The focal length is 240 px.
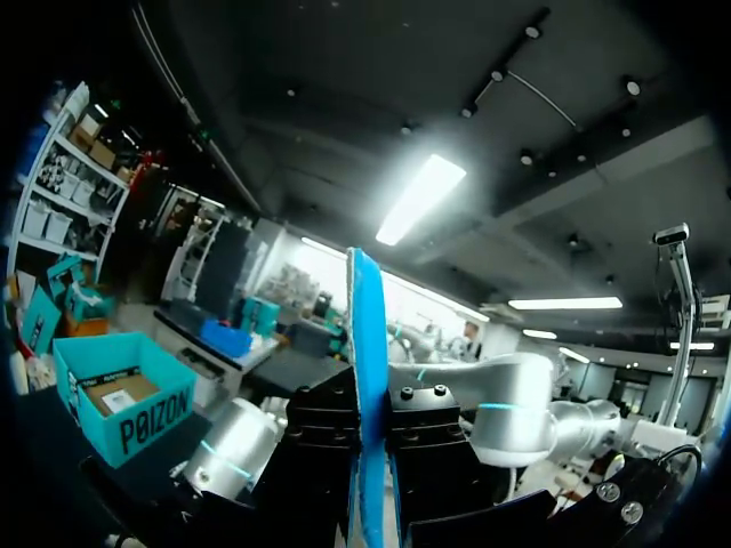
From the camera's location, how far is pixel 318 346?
7.338ft

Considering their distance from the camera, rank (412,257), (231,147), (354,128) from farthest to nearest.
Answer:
1. (412,257)
2. (231,147)
3. (354,128)

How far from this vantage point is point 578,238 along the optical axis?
7.563 ft

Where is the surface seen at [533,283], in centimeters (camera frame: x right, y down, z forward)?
(297.7, 5.9, 373.9)

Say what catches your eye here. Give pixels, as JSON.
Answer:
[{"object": "shoebox", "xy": [121, 405]}, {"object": "insole", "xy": [367, 378]}]

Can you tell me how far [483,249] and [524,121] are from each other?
252.5 centimetres

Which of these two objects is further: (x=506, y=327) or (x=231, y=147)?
(x=506, y=327)

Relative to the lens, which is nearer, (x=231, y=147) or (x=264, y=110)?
(x=264, y=110)

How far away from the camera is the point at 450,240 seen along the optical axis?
11.355 feet

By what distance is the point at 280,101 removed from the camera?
229.0cm

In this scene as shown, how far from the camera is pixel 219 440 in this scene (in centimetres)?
26.2

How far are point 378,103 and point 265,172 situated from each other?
2.996 m

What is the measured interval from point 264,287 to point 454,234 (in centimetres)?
394.6

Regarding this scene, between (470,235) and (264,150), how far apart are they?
3696 mm

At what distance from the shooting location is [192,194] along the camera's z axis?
363.7cm

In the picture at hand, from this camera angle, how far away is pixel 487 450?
25.0 centimetres

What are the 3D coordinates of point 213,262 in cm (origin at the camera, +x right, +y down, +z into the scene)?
(-130.4, -15.2, 166.4)

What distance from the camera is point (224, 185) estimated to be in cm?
419.2
